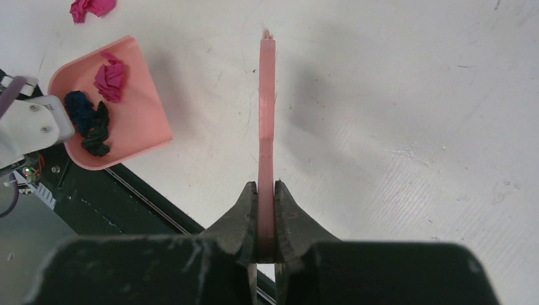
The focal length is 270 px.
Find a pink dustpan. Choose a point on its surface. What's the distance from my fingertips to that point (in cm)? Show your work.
Where the fingertips would meet: at (264, 184), depth ≈ 14.9 cm
Pink dustpan: at (139, 128), depth ≈ 37.5 cm
Forward = object depth - fingertip depth = 37.5 - 14.9 = 22.6 cm
Right of the fingertips ≈ -17.4 cm
Down from the fingertips ≈ -5.0 cm
Straight-line distance = √(forward² + right² + down²) = √(22.6² + (-17.4)² + (-5.0)²) = 29.0 cm
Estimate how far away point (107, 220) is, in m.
0.462
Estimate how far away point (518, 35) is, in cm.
28.0
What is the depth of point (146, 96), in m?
0.375
